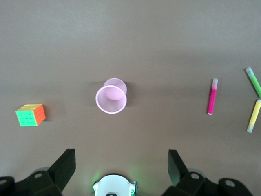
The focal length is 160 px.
**Question:** How far ahead of the fingertips is the pink cup at (110, 96), measured along the gripper's pointing direction?
A) 93 centimetres B) 40 centimetres C) 61 centimetres D) 26 centimetres
**Answer:** B) 40 centimetres

**Question:** Left/right offset of the pink cup at (110, 96) with respect to the end effector?
A) 6 centimetres to the left B) 6 centimetres to the right
**Answer:** A) 6 centimetres to the left

